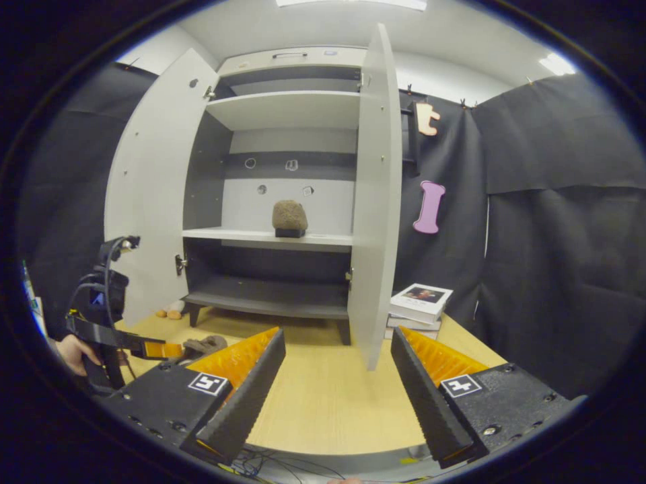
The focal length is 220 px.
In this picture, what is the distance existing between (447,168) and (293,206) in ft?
3.212

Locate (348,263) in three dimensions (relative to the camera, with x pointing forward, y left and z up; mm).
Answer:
(752, -88, -85)

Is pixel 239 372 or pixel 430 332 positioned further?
pixel 430 332

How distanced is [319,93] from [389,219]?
1.625 feet

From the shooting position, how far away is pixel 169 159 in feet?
1.316

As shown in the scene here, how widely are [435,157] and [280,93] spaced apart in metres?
0.897

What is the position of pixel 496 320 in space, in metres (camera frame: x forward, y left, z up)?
(0.768, -0.889, -0.462)

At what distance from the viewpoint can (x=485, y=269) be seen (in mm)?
934

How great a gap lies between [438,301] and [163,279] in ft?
2.624

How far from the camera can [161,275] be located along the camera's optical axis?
41.2cm

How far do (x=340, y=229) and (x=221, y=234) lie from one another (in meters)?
0.415

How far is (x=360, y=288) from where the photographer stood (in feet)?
1.242

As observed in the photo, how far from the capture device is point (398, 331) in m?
0.134

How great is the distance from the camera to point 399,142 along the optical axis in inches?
9.23

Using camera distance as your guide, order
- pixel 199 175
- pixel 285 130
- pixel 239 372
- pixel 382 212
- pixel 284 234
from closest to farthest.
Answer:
pixel 239 372
pixel 382 212
pixel 284 234
pixel 199 175
pixel 285 130

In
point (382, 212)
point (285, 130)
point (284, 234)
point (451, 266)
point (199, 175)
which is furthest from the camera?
point (451, 266)

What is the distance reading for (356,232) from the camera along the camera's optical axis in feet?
1.459

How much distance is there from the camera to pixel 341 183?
742 mm

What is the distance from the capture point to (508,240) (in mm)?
775

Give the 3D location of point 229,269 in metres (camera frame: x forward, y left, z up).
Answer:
(0.781, 0.365, -0.118)

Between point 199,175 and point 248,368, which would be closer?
point 248,368

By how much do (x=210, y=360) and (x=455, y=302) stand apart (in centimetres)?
124.8

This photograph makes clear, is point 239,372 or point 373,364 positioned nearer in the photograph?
point 239,372
